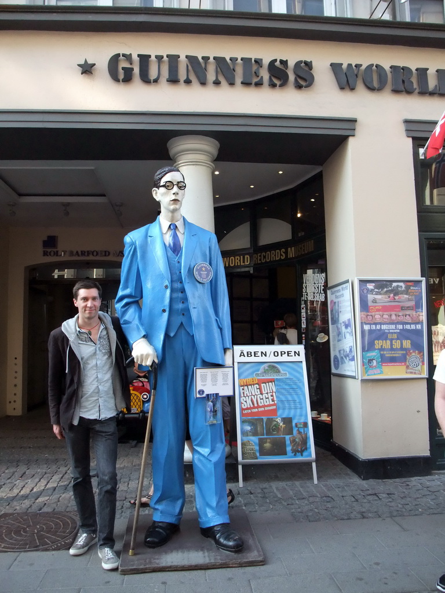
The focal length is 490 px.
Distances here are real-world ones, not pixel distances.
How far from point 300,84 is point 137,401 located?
14.5ft

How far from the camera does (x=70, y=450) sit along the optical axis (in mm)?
3166

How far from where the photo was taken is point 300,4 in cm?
566

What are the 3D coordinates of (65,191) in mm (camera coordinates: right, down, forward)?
(-2460, -1642, 7715)

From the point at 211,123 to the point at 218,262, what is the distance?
2.00 meters

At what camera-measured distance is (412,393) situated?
489 cm

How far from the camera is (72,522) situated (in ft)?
12.3

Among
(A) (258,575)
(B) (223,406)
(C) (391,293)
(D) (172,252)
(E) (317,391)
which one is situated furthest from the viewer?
(E) (317,391)

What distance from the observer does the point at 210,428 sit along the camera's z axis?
3.28 metres

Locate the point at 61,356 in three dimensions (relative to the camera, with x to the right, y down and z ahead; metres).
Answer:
(-1.03, 0.38, 3.15)

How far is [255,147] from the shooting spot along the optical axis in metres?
5.31

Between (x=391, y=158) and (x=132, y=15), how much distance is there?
2982 mm

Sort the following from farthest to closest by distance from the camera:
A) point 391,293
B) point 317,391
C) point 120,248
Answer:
point 120,248
point 317,391
point 391,293

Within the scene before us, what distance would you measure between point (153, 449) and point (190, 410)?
1.21 feet

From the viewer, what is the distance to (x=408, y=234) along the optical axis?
5.02 meters

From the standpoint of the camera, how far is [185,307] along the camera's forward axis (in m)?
3.34

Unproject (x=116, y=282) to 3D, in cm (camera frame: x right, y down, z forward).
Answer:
(-216, -28, 1005)

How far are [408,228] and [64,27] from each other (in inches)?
158

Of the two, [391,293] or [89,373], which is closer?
[89,373]

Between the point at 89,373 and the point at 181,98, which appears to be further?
the point at 181,98

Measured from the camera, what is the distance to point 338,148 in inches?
210

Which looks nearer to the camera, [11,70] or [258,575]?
[258,575]

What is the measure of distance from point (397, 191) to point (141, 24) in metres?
3.08
